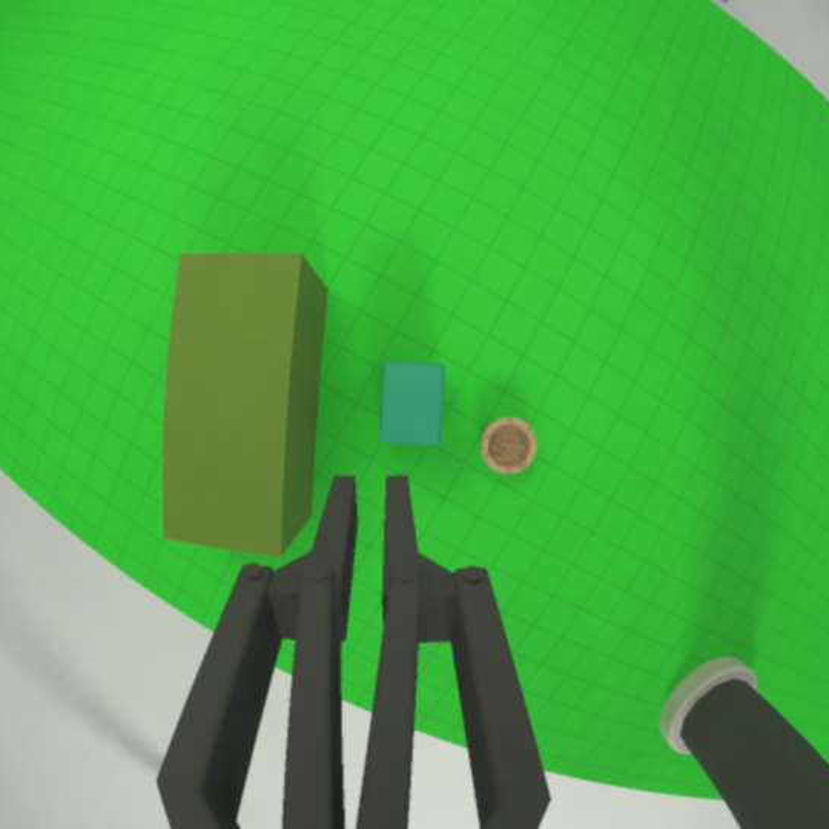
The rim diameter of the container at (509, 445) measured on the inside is 1.0 inches.
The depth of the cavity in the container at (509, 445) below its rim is 0.4 inches.
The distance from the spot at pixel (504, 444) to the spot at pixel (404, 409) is 2.9 inches.
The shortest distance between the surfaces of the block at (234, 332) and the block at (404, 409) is 1.5 inches.
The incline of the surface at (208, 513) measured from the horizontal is 0 degrees.
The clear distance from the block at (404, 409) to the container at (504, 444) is 1.0 inches.
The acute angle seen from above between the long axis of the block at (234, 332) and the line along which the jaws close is 85 degrees.
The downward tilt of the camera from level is 87 degrees.
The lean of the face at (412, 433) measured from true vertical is 88 degrees.
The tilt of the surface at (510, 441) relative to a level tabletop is 0 degrees.
